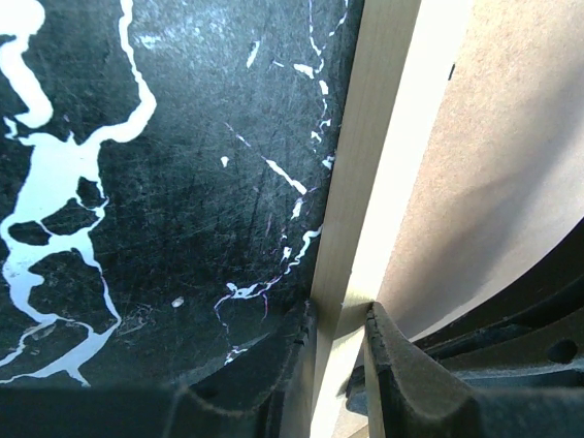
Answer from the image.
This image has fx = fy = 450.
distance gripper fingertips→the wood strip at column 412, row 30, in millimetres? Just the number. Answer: 89
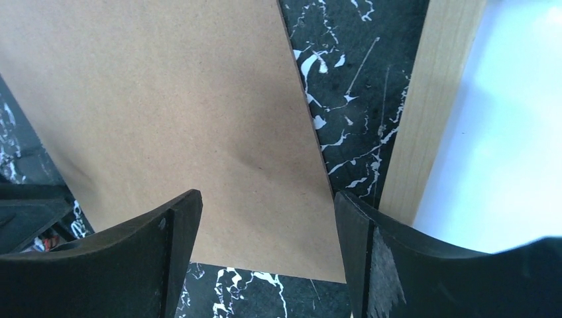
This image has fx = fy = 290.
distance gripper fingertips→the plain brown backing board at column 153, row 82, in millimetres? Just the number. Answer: 104
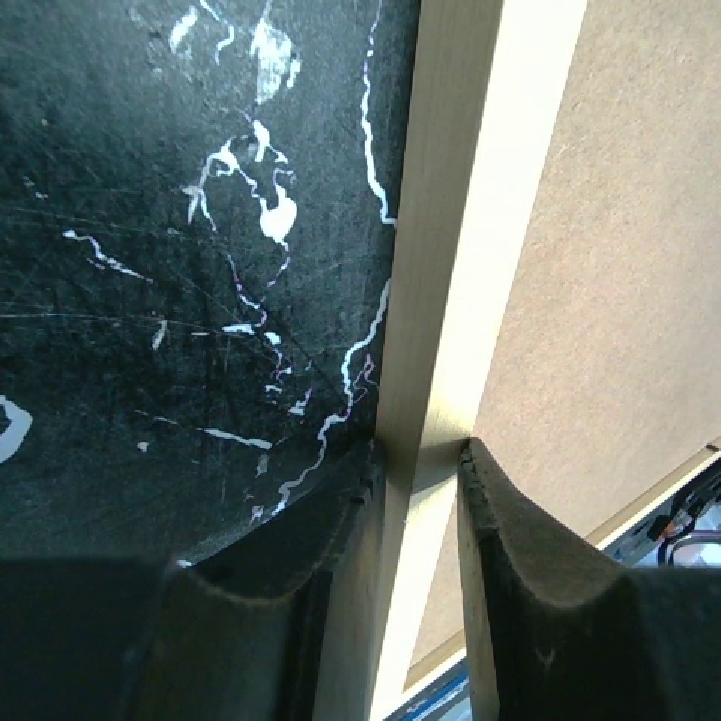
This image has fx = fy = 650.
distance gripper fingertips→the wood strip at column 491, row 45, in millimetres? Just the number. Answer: 90
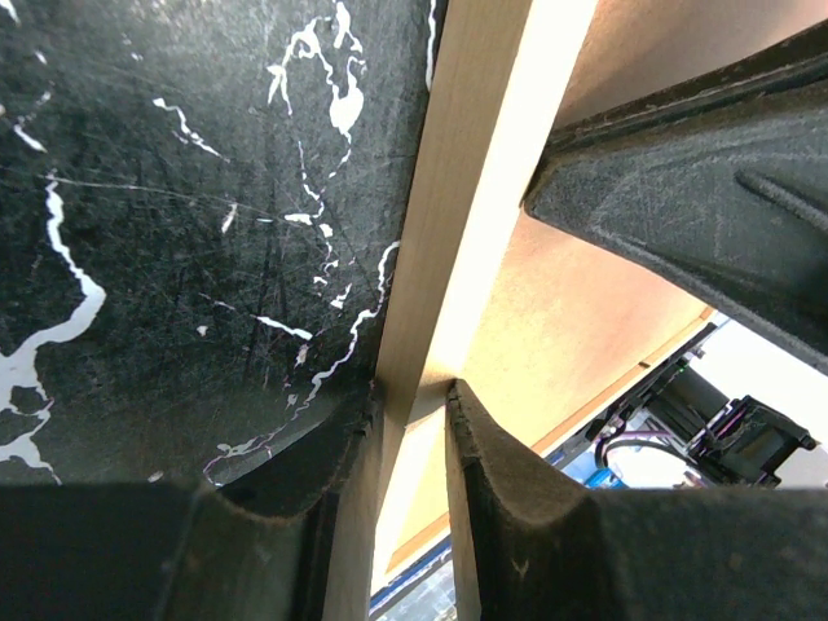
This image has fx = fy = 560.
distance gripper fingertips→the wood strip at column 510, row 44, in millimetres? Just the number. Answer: 91
